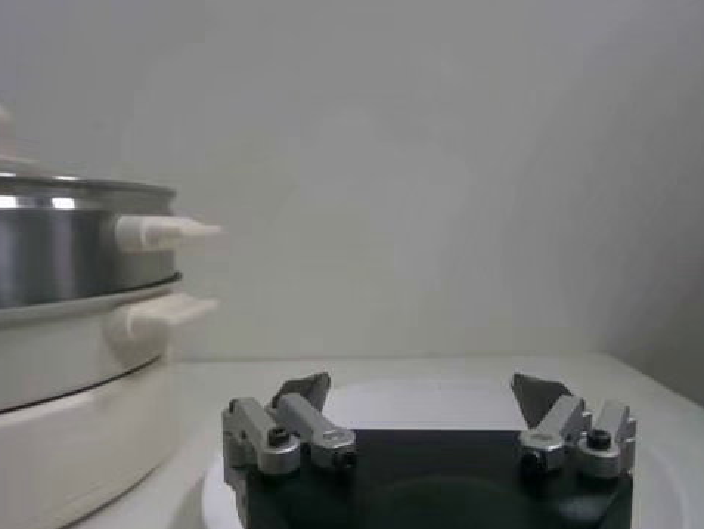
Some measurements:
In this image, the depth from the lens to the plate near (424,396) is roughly 48.8 centimetres.
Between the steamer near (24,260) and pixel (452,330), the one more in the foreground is the steamer near (24,260).
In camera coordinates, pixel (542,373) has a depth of 59.2 centimetres.
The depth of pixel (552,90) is 63.7 centimetres.
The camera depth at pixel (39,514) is 30.3 centimetres.
